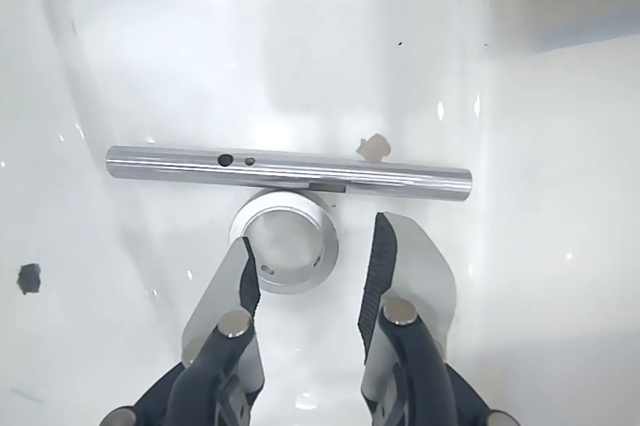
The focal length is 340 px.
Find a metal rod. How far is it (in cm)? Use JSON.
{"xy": [287, 174], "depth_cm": 14.9}
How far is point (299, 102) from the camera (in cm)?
14.4
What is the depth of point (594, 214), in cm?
16.3
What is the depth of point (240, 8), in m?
0.132
